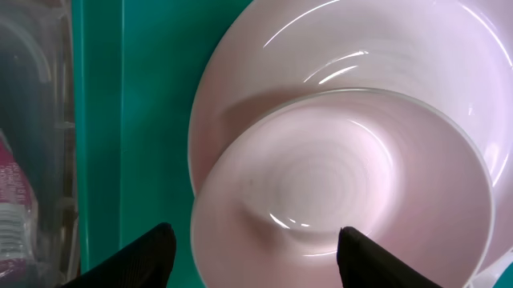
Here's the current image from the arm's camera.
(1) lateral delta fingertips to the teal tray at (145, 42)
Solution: Left: 5.6cm
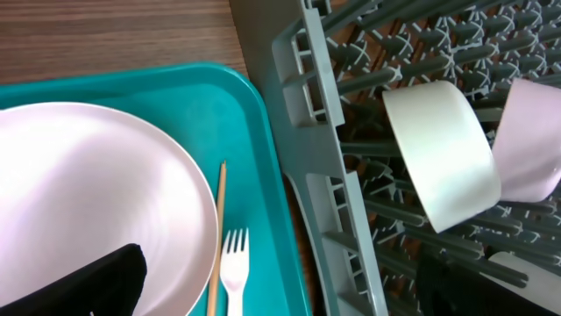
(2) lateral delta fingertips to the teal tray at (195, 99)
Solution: Left: 6.8cm
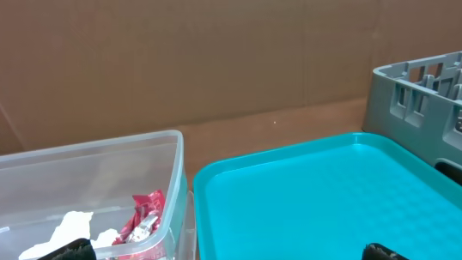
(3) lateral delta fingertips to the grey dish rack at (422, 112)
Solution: Right: 25.1cm
